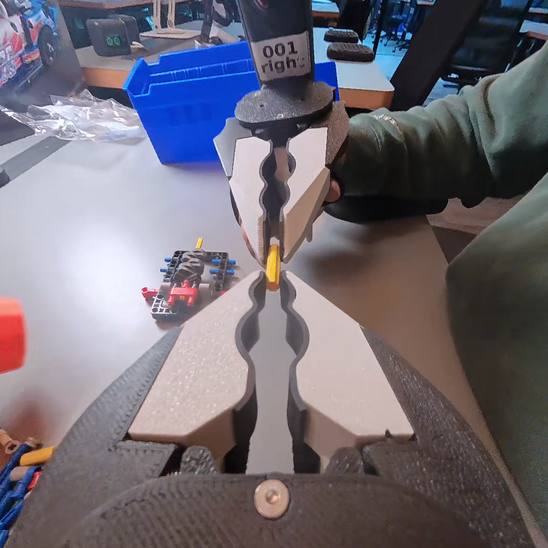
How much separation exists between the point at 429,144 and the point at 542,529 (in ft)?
1.088

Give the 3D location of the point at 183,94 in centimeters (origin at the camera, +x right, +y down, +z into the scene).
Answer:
(-12.0, -23.4, 40.8)

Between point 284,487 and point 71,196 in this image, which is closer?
point 284,487

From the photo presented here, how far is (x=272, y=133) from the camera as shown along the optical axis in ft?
0.719

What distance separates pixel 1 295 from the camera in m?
0.258

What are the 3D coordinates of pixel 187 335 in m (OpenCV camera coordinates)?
(-0.028, 0.020, 0.091)

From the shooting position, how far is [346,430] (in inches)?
2.44

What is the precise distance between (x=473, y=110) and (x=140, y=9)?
3960 millimetres

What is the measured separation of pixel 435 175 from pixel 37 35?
2.157 ft

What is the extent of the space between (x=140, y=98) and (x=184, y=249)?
0.758 feet

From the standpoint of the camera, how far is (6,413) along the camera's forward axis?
0.183 m

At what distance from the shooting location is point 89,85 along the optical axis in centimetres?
65.3

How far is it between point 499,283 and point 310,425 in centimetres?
22.3

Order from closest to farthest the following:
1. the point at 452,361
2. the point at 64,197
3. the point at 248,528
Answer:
the point at 248,528 < the point at 452,361 < the point at 64,197

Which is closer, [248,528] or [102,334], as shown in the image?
[248,528]

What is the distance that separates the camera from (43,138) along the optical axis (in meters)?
0.524

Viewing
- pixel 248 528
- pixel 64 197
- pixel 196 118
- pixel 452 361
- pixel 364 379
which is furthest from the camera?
pixel 196 118

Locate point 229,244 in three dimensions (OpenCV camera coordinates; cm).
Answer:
(-5.0, -3.1, 32.9)

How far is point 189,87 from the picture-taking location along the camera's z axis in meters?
0.402

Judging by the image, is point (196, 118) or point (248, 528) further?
point (196, 118)

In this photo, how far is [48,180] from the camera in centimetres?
41.9

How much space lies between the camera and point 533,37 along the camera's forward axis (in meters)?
2.985
